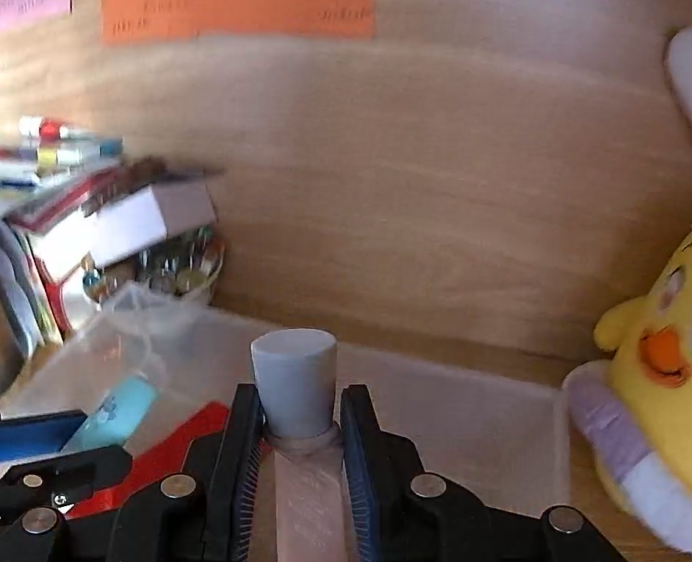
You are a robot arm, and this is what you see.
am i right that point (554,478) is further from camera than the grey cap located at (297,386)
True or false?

True.

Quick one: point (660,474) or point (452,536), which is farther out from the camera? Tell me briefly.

Looks like point (660,474).

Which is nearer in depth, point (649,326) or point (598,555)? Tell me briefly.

Looks like point (598,555).

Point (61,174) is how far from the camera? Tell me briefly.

Roughly 25.1 centimeters from the viewpoint.

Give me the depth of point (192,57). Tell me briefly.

I'd say 27.2 centimeters.

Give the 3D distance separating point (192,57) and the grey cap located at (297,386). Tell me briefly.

roughly 26.0 centimeters

